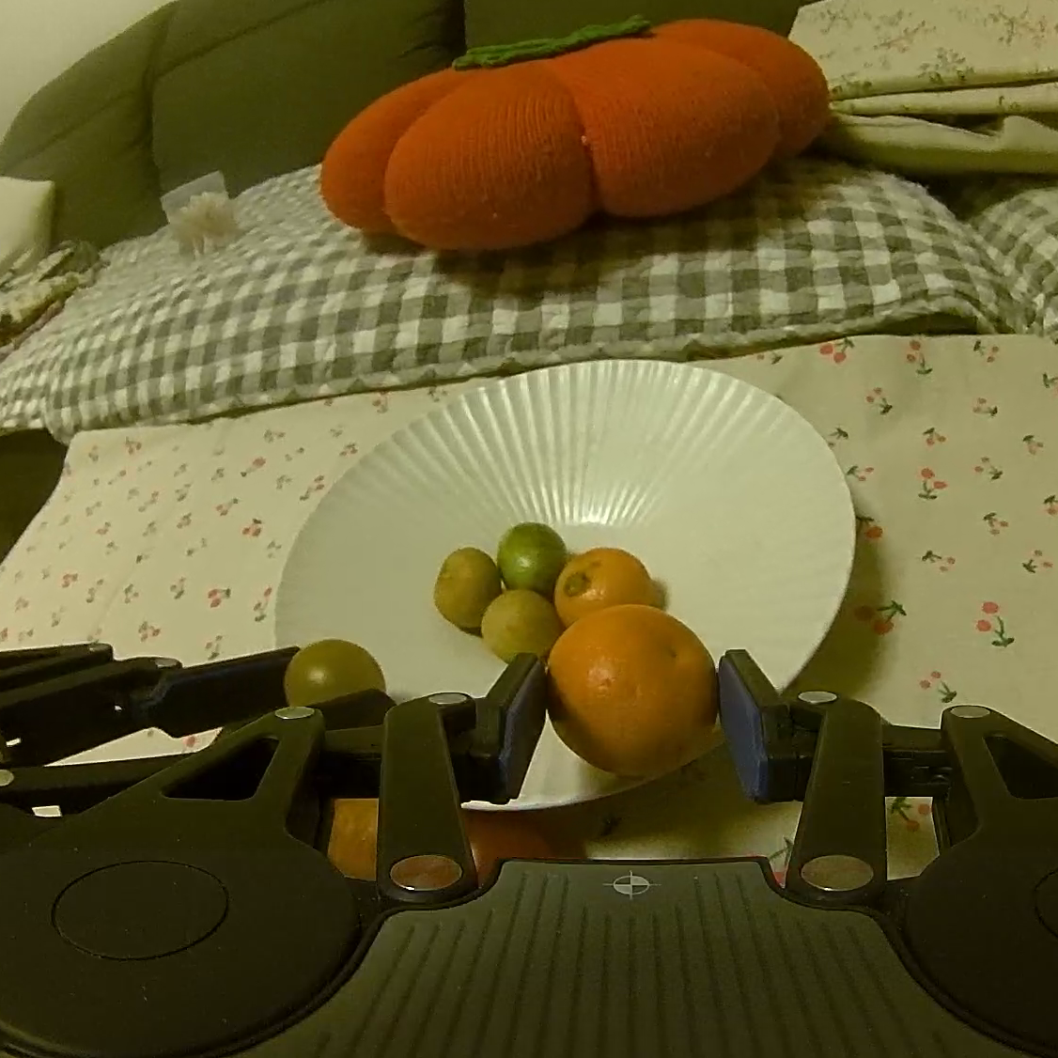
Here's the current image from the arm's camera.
If a robot planned a grasp for the green fruit at [468, 585] assuming it was the size of the orange pumpkin cushion at [504, 148], would it underestimate or overestimate the object's width?
overestimate
Which one is the better candidate to cover up the other by being placed over it, the orange pumpkin cushion at [504, 148] or the green fruit at [468, 585]?
the orange pumpkin cushion
